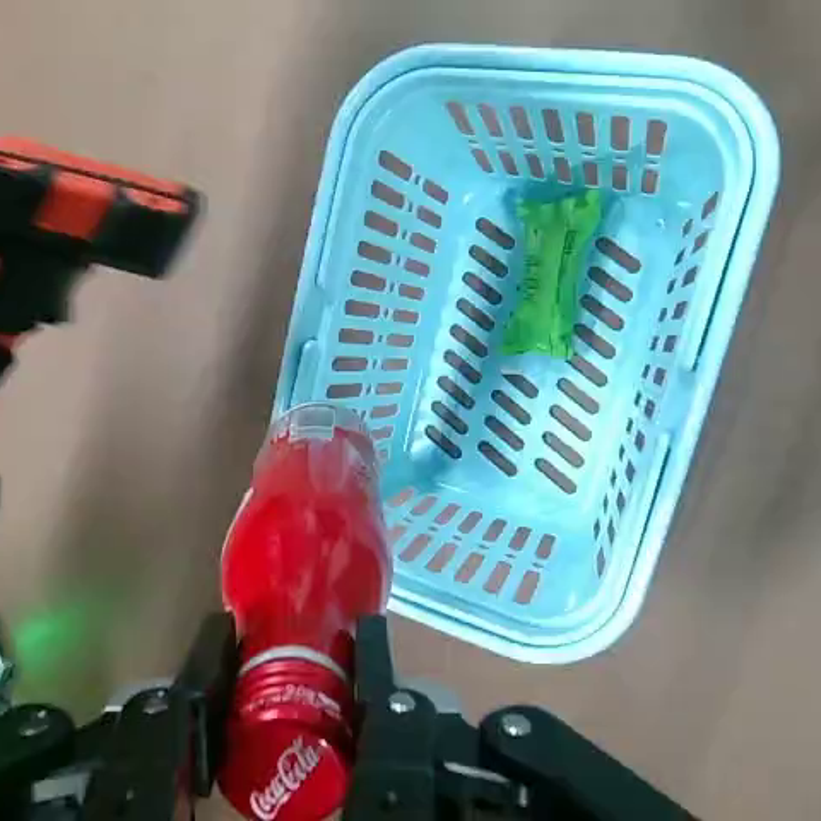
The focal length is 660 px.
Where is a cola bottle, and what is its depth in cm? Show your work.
Position in the image: (300, 572)
Endpoints: (229, 612), (378, 613)
Apparent span = √((378 - 229)² + (613 - 612)²) = 149 px
Physical span ≈ 3.6 cm
Depth = focal length · physical span / apparent span = 660 · 3.6 / 149 = 15.9 cm
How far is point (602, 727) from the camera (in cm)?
53.0
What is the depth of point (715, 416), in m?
0.48
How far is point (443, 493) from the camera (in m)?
0.56
